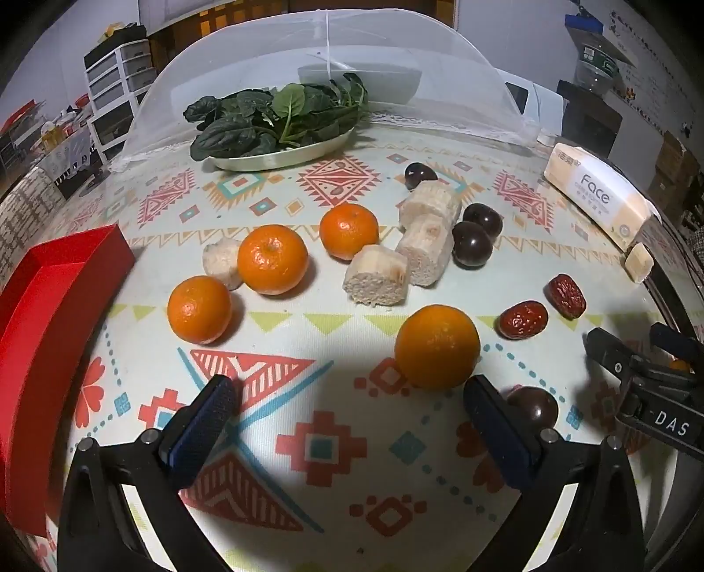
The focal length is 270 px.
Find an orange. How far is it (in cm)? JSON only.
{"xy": [436, 352], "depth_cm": 9.5}
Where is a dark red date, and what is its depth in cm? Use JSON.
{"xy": [524, 320], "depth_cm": 11.6}
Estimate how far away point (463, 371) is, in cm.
9.5
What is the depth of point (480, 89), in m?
0.256
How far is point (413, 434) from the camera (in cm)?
10.1
